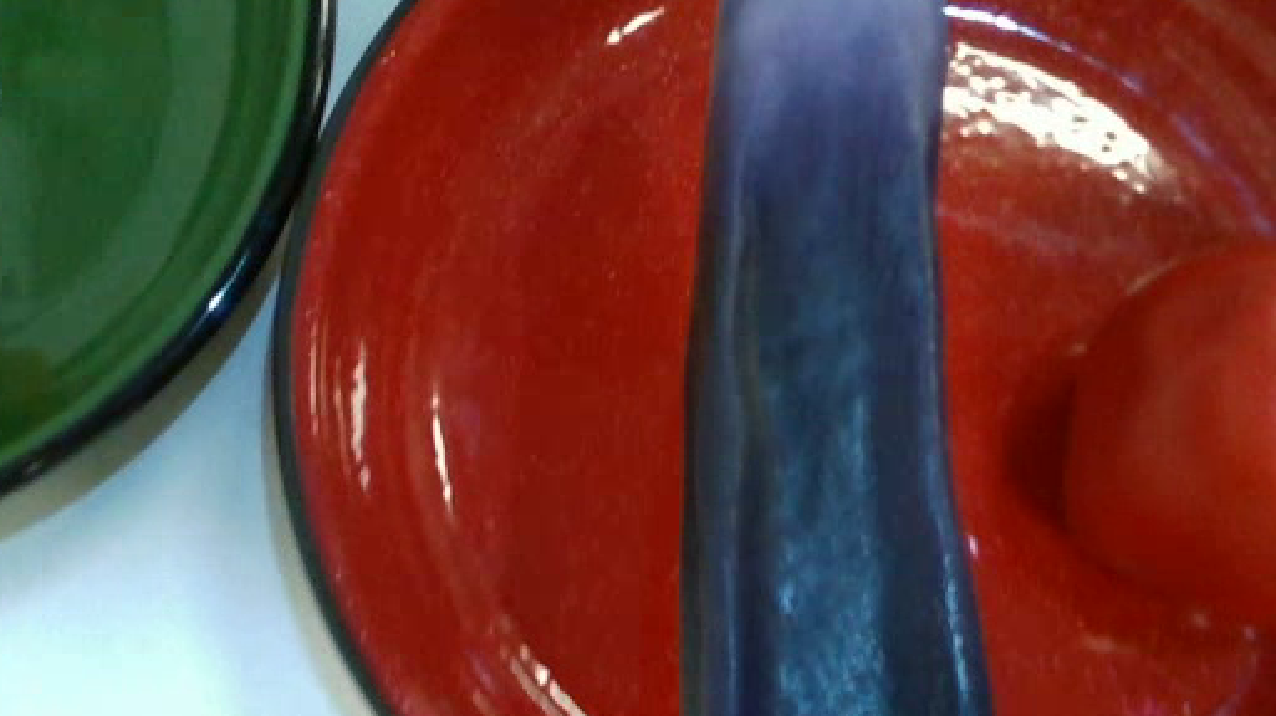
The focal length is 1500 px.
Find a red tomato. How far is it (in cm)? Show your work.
Location: (1232, 448)
Endpoints: (1208, 252), (1208, 605)
Size in pixels = 605 - 252 = 353 px
Real size ≈ 6.3 cm
Depth = focal length · real size / size in pixels = 1500 · 6.3 / 353 = 26.8 cm
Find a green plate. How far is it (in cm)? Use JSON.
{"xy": [85, 249], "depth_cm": 30.9}
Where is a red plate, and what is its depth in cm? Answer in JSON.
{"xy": [488, 473], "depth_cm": 30.7}
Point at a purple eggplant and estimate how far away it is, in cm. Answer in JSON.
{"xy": [834, 525], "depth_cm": 15.9}
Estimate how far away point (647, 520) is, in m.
0.308
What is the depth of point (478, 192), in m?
0.308
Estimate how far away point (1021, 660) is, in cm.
30.6
